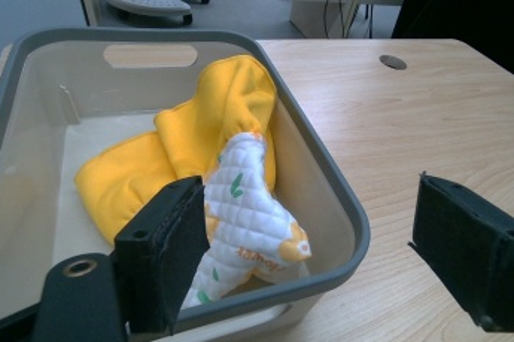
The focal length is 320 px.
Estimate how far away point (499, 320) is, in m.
0.071
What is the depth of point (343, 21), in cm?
167.8
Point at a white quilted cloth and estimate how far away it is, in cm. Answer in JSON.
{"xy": [258, 238], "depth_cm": 18.0}
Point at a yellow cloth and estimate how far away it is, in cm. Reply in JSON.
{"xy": [170, 153], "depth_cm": 24.3}
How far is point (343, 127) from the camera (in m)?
0.394
